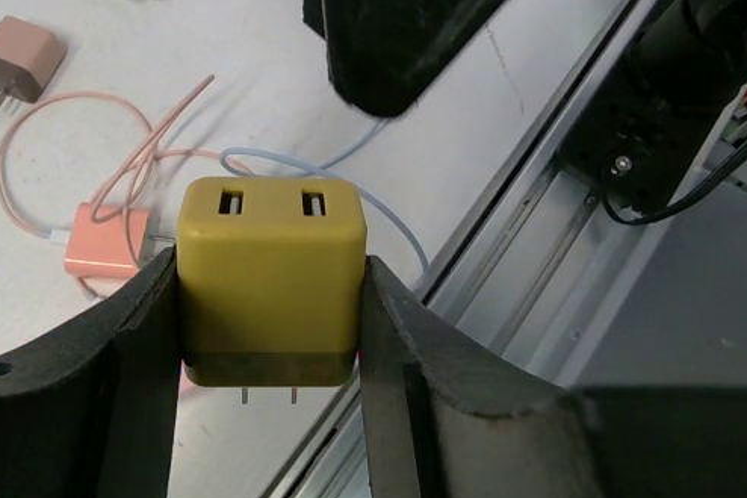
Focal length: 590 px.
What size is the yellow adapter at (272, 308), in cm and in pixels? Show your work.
True span ≈ 4.7 cm
Edges: (272, 177), (272, 385)
Span in the image = 385 - 177 = 208 px
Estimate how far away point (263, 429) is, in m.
0.322
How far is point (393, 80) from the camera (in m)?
0.093
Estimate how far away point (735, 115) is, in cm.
38.7
